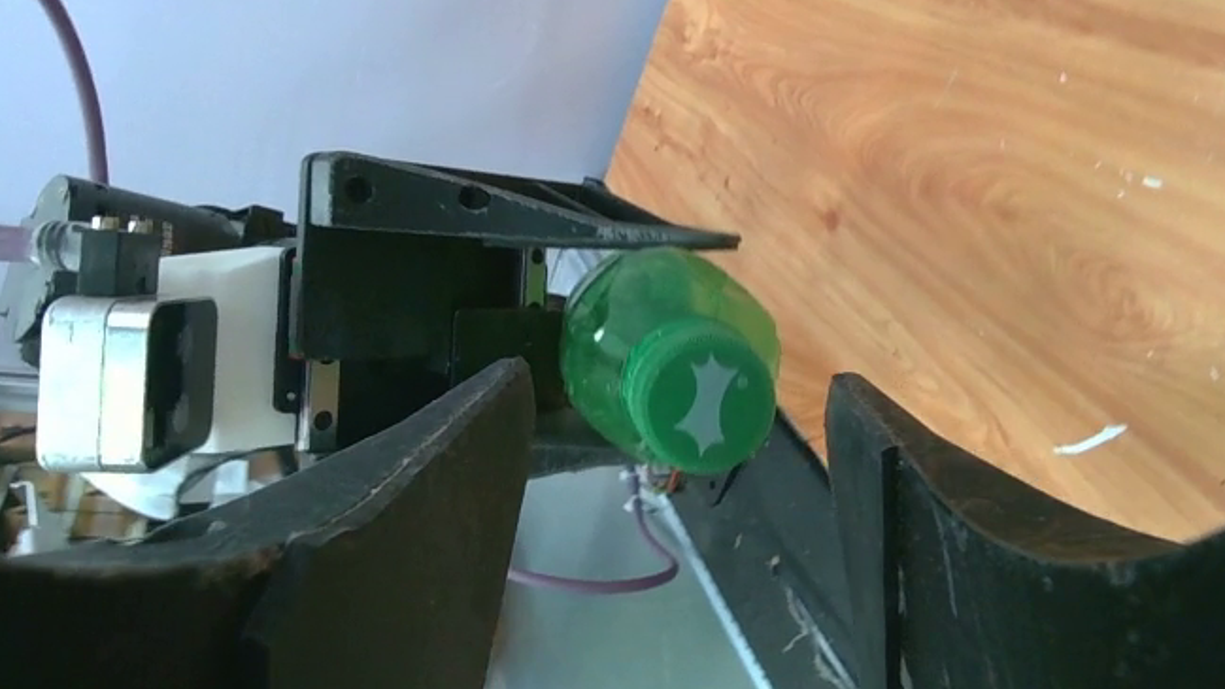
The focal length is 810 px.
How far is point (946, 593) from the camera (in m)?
0.070
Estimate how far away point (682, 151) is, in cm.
67.1
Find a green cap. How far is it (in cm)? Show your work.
Pixel: (697, 378)
Edge pixels: (665, 324), (735, 464)
Size in the image = sqrt((735 - 665)^2 + (464 - 324)^2) = 157 px
Real size ≈ 3.3 cm
Distance = focal length * real size / size in the image = 810 * 3.3 / 157 = 17.0 cm
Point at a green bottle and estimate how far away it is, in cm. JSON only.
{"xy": [669, 333], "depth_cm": 17.1}
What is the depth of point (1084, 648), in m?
0.050
